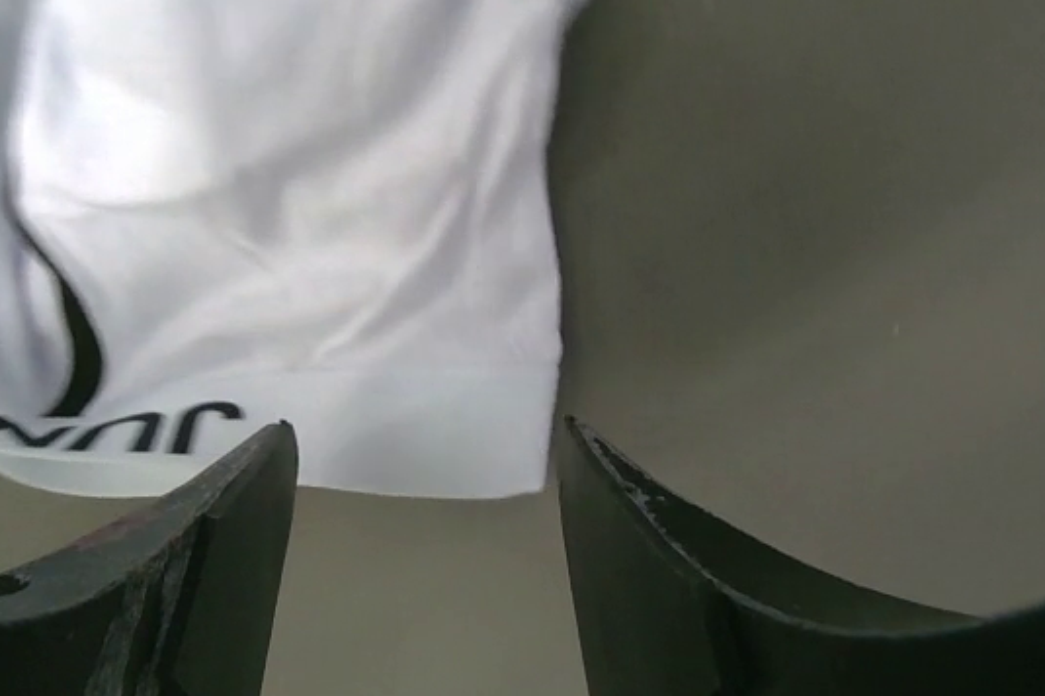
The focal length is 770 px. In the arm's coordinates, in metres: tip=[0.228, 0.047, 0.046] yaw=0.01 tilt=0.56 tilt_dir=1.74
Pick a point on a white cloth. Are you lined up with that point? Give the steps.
White cloth: pixel (182, 176)
Spot straight below the gripper: (443, 372)
Error right in the image ~ -0.054 m
Error up in the image ~ 0.047 m
Image right, in the arm's axes = (cos(yaw), sin(yaw)) = (cos(0.01), sin(0.01)) = (1.000, 0.010)
Image up, in the arm's axes = (-sin(yaw), cos(yaw)) = (-0.010, 1.000)
Move = error right * image right + error up * image up = -0.054 * (1.000, 0.010) + 0.047 * (-0.010, 1.000) = (-0.054, 0.046) m
Target = tip + move = (0.228, 0.047) + (-0.054, 0.046) = (0.174, 0.093) m
Distance to move = sqrt((-0.054)**2 + 0.046**2) = 0.071 m
Lined up (within 0.02 m)? 0.071 >= 0.02, so no
